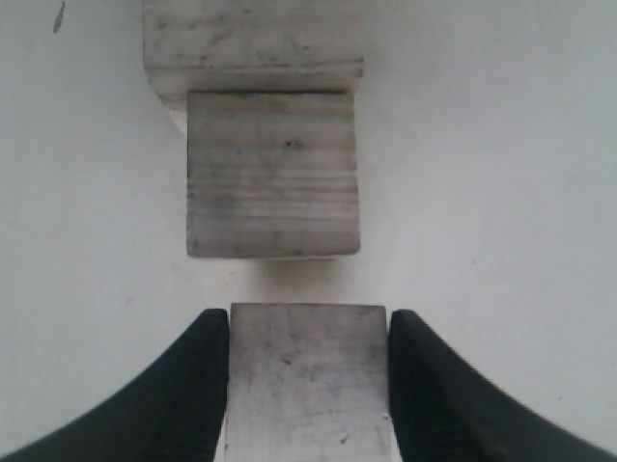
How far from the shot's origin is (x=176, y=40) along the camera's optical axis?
0.126m

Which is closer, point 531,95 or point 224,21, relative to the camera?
point 224,21

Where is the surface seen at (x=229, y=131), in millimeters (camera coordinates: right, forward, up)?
(-23, 135, 28)

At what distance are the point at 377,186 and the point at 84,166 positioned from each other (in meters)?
0.114

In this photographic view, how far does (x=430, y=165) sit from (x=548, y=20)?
8.4cm

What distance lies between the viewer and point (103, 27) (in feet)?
0.620

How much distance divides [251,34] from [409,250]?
0.340 feet

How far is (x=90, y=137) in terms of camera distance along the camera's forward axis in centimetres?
18.4

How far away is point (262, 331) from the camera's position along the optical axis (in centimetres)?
10.8

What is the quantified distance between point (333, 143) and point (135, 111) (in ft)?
0.305

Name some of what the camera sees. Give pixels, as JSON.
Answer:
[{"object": "smallest cube", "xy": [305, 390]}]

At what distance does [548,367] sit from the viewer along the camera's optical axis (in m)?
0.190

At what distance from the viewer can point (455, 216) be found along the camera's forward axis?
193 millimetres

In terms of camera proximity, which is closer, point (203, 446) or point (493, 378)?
point (203, 446)

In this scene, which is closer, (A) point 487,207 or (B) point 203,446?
(B) point 203,446

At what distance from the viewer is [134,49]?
0.189 m

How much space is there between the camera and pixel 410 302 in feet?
0.617

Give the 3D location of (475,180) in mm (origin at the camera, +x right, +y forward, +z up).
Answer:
(68, 195, 21)
